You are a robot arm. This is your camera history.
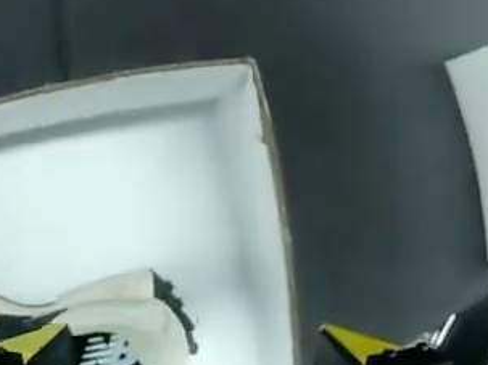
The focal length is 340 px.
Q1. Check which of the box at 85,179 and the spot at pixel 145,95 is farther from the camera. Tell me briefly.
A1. The box at 85,179.

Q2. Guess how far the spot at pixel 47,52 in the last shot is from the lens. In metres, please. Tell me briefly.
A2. Somewhere near 0.264 metres.

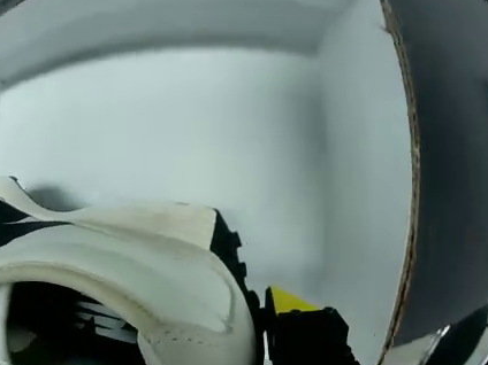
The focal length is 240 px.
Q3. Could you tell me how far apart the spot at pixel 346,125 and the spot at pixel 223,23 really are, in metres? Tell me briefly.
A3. About 0.122 metres, straight-line.

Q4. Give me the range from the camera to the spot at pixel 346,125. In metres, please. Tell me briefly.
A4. About 0.152 metres from the camera.

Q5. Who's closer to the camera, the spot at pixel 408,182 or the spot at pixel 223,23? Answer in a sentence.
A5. Pretty sure it's the spot at pixel 408,182.

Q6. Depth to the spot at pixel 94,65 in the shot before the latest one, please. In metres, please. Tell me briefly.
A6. 0.277 metres or so.

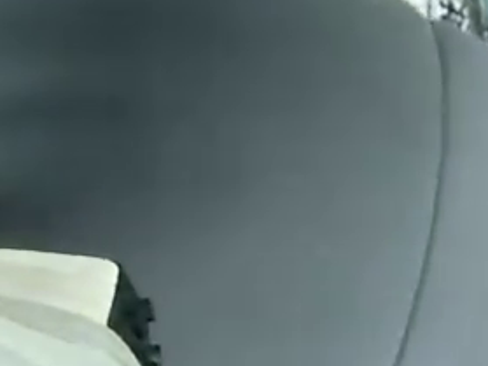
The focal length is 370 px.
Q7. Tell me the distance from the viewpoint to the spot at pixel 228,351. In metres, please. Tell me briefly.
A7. Depth: 0.245 metres.

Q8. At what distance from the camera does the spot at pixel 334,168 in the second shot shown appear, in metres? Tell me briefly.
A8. About 0.173 metres from the camera.

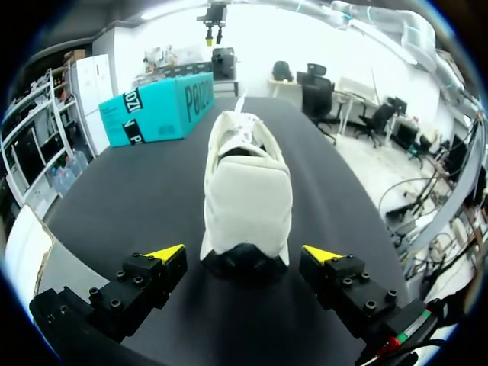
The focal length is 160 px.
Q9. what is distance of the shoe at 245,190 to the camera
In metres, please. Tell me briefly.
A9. 0.089 metres.

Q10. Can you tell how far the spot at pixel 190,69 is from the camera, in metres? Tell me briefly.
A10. Roughly 2.058 metres from the viewpoint.

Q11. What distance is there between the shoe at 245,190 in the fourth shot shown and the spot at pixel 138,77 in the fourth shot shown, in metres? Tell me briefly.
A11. Close to 3.827 metres.

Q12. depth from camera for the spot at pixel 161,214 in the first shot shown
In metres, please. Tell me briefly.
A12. Looks like 0.285 metres.

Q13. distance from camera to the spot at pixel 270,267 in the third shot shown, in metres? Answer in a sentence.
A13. I'd say 0.248 metres.

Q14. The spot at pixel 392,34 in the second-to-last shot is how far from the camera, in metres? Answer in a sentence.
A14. It's about 0.267 metres away.

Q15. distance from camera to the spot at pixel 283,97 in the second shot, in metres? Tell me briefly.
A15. Approximately 0.183 metres.

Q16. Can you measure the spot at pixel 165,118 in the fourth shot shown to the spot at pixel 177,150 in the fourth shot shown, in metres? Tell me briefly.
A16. ~0.098 metres

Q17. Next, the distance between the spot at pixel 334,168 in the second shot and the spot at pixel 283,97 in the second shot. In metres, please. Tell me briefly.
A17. Best guess: 0.068 metres.

